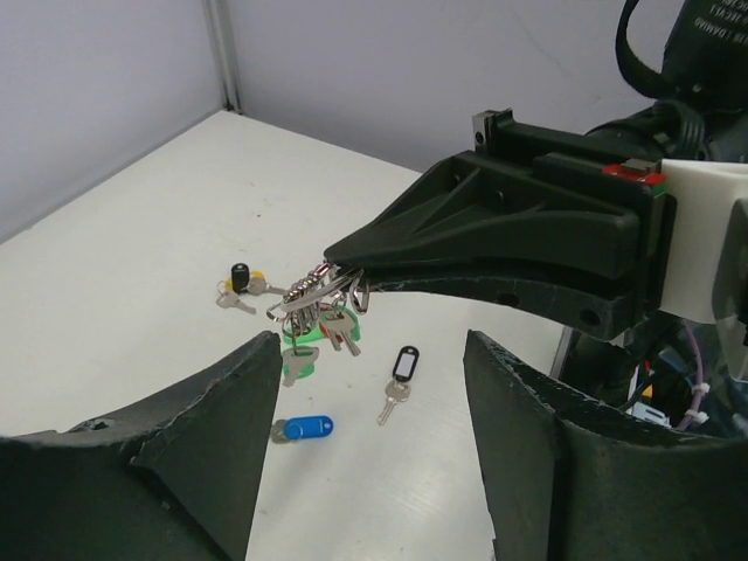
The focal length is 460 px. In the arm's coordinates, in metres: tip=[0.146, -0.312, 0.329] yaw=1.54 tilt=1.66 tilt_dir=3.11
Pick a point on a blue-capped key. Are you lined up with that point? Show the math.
Blue-capped key: at (299, 427)
Where the gripper would land if lowered vertically: below the image
Error right in the image ≈ -0.061 m
Error up in the image ≈ 0.122 m
Image right, in the arm's axes = (cos(yaw), sin(yaw)) = (cos(1.54), sin(1.54)) = (0.031, 1.000)
Image up, in the arm's axes = (-sin(yaw), cos(yaw)) = (-1.000, 0.031)
Move = error right × image right + error up × image up = -0.061 × (0.031, 1.000) + 0.122 × (-1.000, 0.031) = (-0.124, -0.057) m
New position = tip + move = (0.146, -0.312) + (-0.124, -0.057) = (0.022, -0.369) m
Length of the move = √((-0.124)² + (-0.057)²) = 0.136 m
Lined up (within 0.02 m)? 0.136 ≥ 0.02, so no
